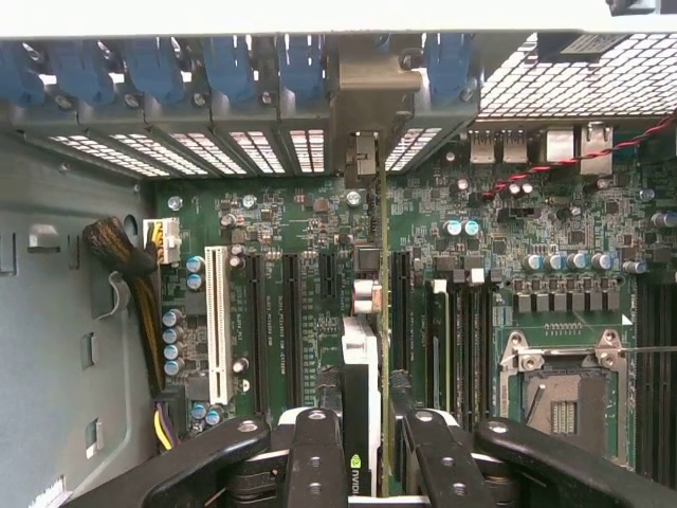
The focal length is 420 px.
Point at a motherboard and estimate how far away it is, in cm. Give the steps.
Position in the image: (515, 279)
Endpoints: (162, 303), (650, 303)
Size in the image = 650 − 162 = 488 px
Actual size ≈ 28.1 cm
Distance from the camera = focal length × actual size ÷ size in the image = 420 × 28.1 ÷ 488 = 24.2 cm
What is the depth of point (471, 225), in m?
0.23
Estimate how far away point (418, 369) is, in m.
0.24
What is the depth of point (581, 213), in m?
0.24
